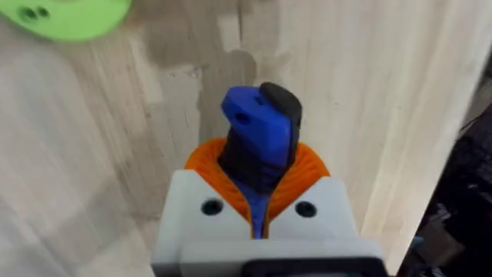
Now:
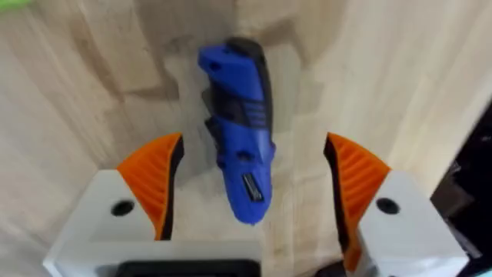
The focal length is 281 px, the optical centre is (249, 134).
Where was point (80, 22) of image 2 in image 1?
[127, 51]
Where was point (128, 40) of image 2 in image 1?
[161, 67]
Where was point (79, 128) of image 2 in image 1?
[110, 137]
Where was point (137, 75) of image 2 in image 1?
[163, 94]
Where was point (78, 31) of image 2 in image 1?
[125, 58]
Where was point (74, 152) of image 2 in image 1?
[101, 159]
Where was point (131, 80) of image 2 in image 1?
[158, 98]
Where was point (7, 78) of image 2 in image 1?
[63, 91]
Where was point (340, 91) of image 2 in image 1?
[326, 117]
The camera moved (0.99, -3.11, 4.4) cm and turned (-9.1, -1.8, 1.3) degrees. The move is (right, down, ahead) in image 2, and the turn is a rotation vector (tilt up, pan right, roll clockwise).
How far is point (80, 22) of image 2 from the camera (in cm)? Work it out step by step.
Match in image 1: (127, 51)
Lens distortion: small
Without the rotation = (127, 51) rotated by (9.1, 1.8, -1.3) degrees = (128, 4)
Disparity in x = 128 - 80 = 48 px
Pixels from centre = 128 - 249 = -121 px
Depth = (focal length × move right - pixels from centre × move ahead) / disparity = (281 × 0.99 - (-121) × 4.4) / 48 = (278.19 - (-532.4)) / 48 = 810.59 / 48 = 16.9 cm
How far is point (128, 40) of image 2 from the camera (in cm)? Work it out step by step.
Match in image 1: (161, 67)
Lens distortion: small
Without the rotation = (161, 67) rotated by (9.1, 1.8, -1.3) degrees = (164, 21)
Disparity in x = 164 - 128 = 36 px
Pixels from centre = 164 - 249 = -85 px
Depth = (focal length × move right - pixels from centre × move ahead) / disparity = (281 × 0.99 - (-85) × 4.4) / 36 = (278.19 - (-374)) / 36 = 652.19 / 36 = 18.1 cm
